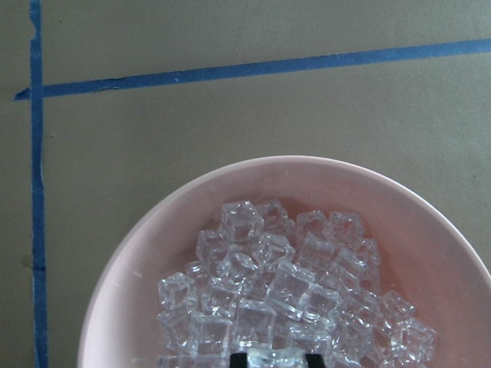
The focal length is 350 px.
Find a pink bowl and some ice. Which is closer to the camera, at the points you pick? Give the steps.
Pink bowl: at (430, 264), depth ≈ 19.3 cm
Ice: at (287, 295), depth ≈ 21.6 cm
Comparison: 19.3 < 21.6
Closer: pink bowl
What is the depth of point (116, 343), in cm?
19.3
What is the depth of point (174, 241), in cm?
21.3
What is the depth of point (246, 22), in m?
0.288
